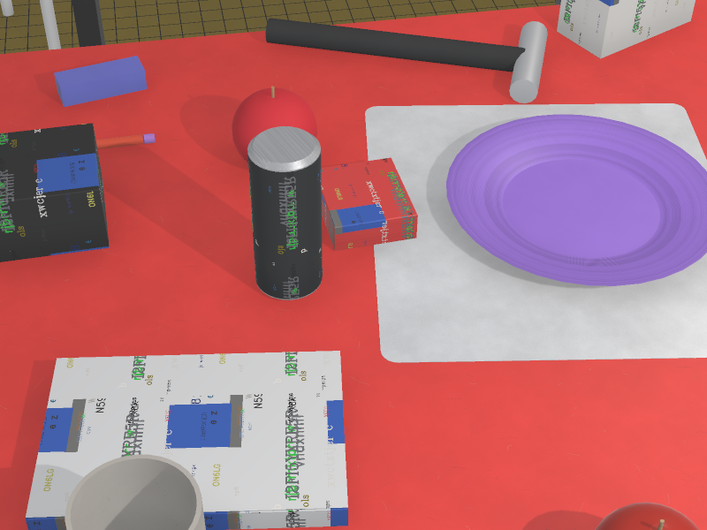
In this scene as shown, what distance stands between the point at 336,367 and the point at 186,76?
1.429ft

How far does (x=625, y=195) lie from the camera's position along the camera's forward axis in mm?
1015

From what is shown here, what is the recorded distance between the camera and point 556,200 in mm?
1010

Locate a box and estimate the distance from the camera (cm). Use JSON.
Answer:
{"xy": [366, 204], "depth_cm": 96.8}

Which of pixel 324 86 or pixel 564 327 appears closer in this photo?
pixel 564 327

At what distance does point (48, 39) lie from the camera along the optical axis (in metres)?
2.733

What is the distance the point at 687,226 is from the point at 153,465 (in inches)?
19.86

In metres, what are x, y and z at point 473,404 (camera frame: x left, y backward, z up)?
(-0.086, -0.842, -0.100)

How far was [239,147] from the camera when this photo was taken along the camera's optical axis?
3.335 ft

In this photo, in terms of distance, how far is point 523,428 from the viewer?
825 mm

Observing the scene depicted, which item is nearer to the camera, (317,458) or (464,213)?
(317,458)

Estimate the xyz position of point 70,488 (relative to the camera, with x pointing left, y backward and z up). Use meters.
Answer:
(0.183, -0.760, -0.145)

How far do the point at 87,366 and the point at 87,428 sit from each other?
2.32 inches

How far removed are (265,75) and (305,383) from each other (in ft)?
1.409

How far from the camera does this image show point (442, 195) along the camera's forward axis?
3.345 feet

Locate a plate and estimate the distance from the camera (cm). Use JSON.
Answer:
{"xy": [581, 200], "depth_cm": 101.0}

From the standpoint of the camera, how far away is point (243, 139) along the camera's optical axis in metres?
1.006

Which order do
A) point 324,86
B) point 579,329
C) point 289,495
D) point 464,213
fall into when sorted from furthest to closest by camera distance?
point 324,86 > point 464,213 > point 579,329 > point 289,495

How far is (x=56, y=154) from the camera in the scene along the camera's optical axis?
0.957 m
